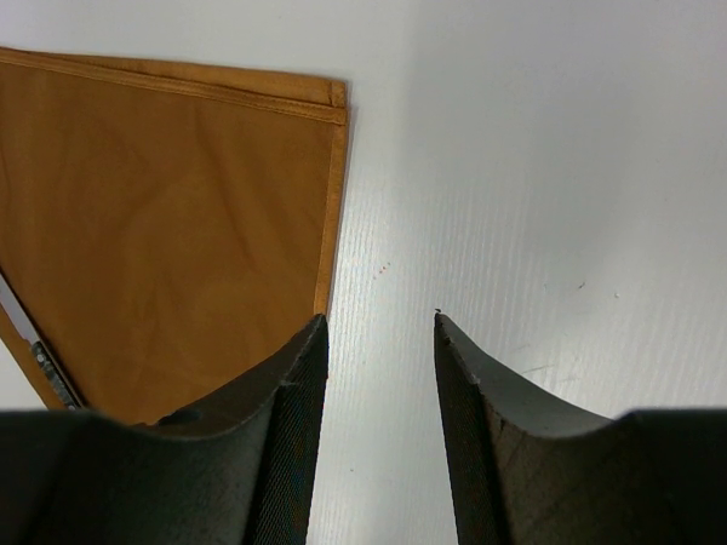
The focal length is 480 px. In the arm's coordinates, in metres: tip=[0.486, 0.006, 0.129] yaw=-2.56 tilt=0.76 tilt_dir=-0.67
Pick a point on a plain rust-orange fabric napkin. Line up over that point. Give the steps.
Plain rust-orange fabric napkin: at (171, 190)
Where the gripper would land: (442, 262)
Offset right in the image: about -0.174 m
Offset up in the image: about 0.040 m
Image right, in the arm's axes = (cos(yaw), sin(yaw)) = (cos(-2.56), sin(-2.56)) = (-0.836, -0.549)
Image up, in the arm's axes = (-sin(yaw), cos(yaw)) = (0.549, -0.836)
Move = offset right * image right + offset up * image up = -0.174 * (-0.836, -0.549) + 0.040 * (0.549, -0.836) = (0.167, 0.062) m
New position = tip + move = (0.486, 0.006) + (0.167, 0.062) = (0.653, 0.068) m
Distance to move = sqrt(0.167^2 + 0.062^2) = 0.178 m
Lined up before moving (within 0.02 m)? 0.178 >= 0.02, so no
